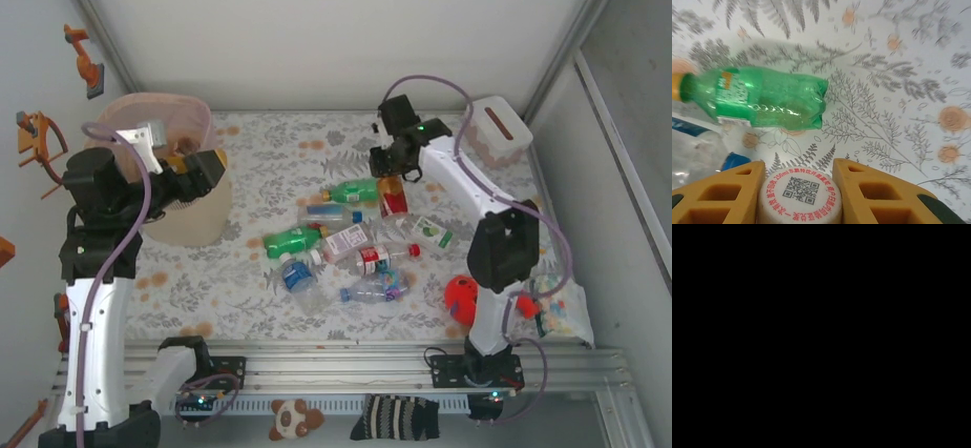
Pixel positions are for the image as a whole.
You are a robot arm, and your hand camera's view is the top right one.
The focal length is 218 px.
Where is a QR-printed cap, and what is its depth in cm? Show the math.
Location: (800, 202)
Endpoints: (759, 196), (840, 196)
Size in pixels = 840 - 759 = 81 px
True size ≈ 2.4 cm
Depth = focal length × true size / size in pixels = 218 × 2.4 / 81 = 6.5 cm
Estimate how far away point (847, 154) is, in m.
0.244
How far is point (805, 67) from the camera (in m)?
0.249
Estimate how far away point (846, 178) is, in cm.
7.4
